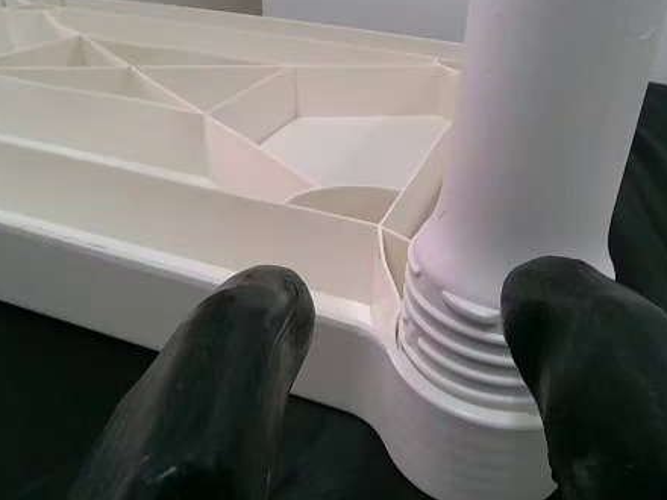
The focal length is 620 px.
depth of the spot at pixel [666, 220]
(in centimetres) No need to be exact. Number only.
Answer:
27
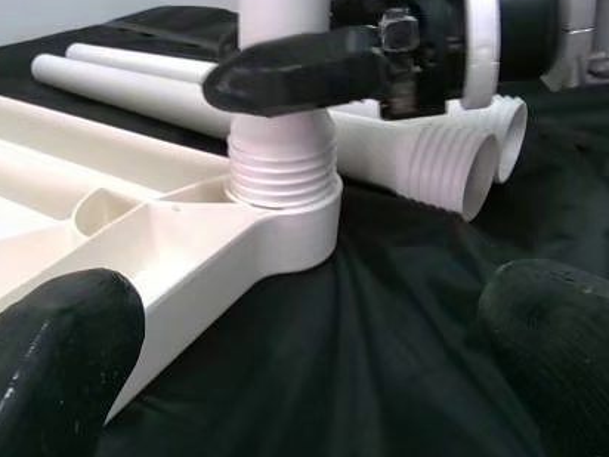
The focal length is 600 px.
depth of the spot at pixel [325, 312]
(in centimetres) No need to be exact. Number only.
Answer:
28
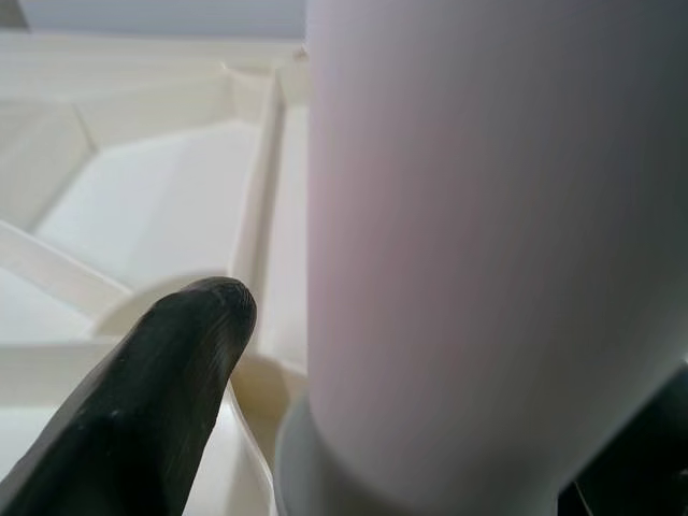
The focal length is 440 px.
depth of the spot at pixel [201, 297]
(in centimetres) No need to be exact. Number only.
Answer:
8
